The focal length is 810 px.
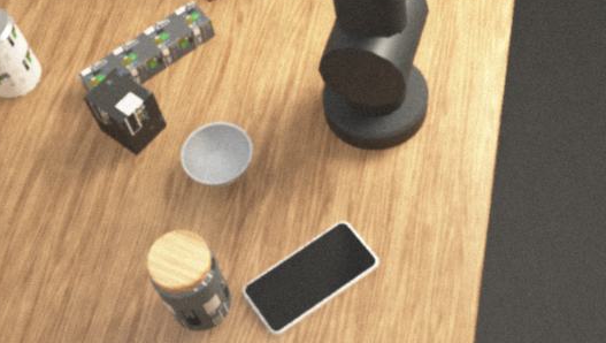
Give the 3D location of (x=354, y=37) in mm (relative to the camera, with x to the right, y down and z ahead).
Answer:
(55, -142, 869)

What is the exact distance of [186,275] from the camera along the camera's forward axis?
806 millimetres

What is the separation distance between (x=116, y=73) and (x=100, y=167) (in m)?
0.123

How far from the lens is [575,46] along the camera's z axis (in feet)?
7.090

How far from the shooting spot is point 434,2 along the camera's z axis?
112.3 cm

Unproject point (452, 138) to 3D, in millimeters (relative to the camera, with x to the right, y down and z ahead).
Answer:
(185, -40, 1010)

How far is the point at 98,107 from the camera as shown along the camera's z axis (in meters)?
0.990

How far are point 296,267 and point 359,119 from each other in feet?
0.661

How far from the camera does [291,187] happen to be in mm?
995

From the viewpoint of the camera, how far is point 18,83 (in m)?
1.081

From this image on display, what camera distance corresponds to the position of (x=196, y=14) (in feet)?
3.623

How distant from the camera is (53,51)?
1.142 meters

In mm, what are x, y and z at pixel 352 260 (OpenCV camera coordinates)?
(57, 103, 929)

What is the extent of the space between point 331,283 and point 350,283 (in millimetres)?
21

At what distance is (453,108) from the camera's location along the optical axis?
3.387ft

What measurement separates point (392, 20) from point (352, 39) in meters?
0.047
